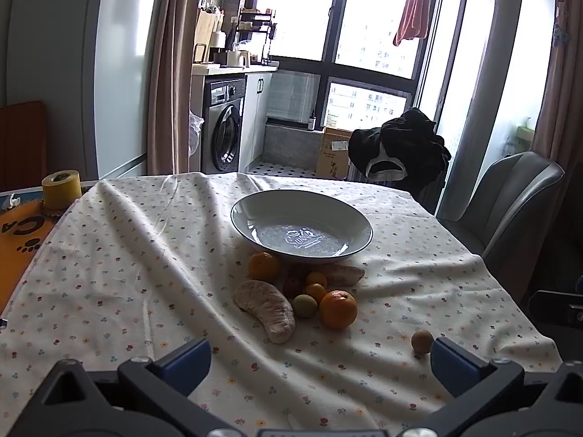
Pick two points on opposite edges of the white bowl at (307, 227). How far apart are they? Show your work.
Real size ≈ 20.6 cm
Edge pixels: (233, 205), (367, 245)
Size in the image = √((367 − 233)² + (245 − 205)²) = 140 px
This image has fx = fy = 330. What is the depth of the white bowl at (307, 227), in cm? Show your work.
Depth = focal length × real size / size in the image = 330 × 20.6 / 140 = 48.6 cm
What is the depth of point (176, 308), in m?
0.343
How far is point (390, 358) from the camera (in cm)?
33.5
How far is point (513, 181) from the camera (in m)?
1.183
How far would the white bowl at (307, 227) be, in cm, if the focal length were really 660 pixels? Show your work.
Depth = focal length × real size / size in the image = 660 × 20.6 / 140 = 97.1 cm
